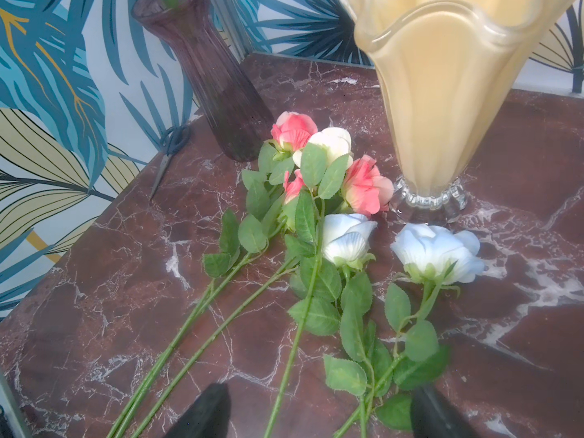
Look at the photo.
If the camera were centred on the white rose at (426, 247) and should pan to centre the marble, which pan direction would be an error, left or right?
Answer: left
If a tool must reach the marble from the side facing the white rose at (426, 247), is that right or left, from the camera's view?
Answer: left
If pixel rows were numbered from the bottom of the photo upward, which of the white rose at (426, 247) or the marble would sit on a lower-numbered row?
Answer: the marble
